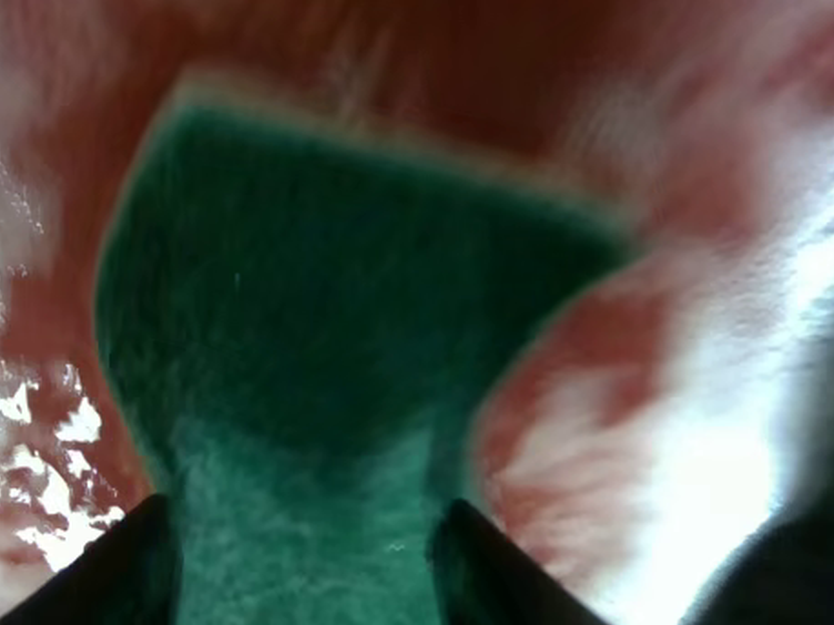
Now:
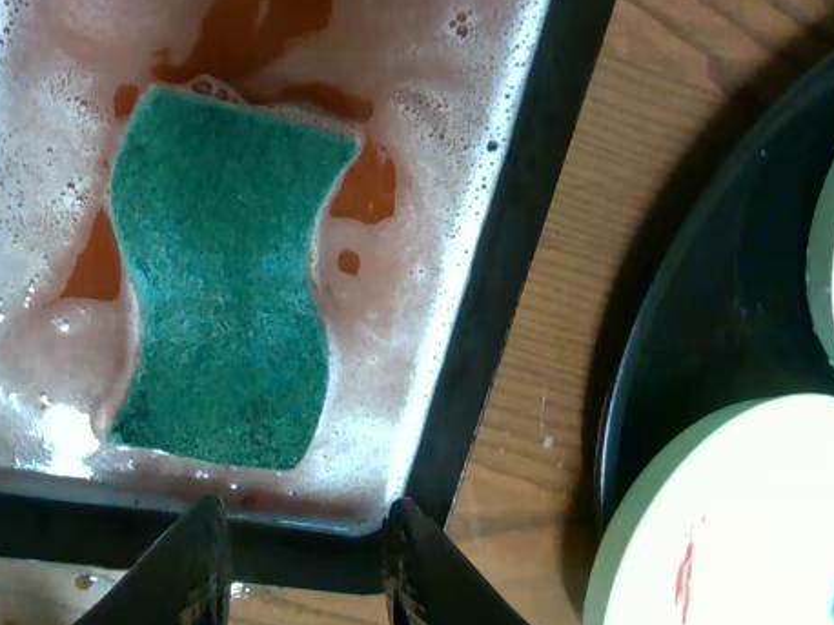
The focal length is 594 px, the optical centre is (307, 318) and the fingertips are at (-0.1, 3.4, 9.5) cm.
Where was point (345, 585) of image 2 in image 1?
out of view
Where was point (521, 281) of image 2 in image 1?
out of view
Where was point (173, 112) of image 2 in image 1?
[224, 155]
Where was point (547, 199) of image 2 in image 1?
out of view
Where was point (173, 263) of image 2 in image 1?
[220, 449]
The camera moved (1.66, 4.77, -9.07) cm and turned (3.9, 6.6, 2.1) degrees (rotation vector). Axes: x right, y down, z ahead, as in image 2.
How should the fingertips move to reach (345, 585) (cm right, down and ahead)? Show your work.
Same point in image 1: out of view, so can't triangulate
Estimated depth ~ 21.3 cm
Right of the camera = (x - centre x) * depth / focal length = (345 - 307) * 21.3 / 594 = 1.4 cm
Down from the camera = (y - centre y) * depth / focal length = (585 - 318) * 21.3 / 594 = 9.6 cm
Offset = (right, down, depth) - fingertips = (1.4, 9.6, 21.3) - (-0.1, 3.4, 9.5) = (1.5, 6.2, 11.8) cm
Between the fingers? no
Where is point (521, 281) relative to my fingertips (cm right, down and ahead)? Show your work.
Same point in image 1: out of view, so can't triangulate
Estimated depth ~ 19.7 cm
Right of the camera = (x - centre x) * depth / focal length = (521 - 307) * 19.7 / 594 = 7.1 cm
Down from the camera = (y - centre y) * depth / focal length = (281 - 318) * 19.7 / 594 = -1.2 cm
Offset = (right, down, depth) - fingertips = (7.1, -1.2, 19.7) - (-0.1, 3.4, 9.5) = (7.2, -4.6, 10.2) cm
Between the fingers? no
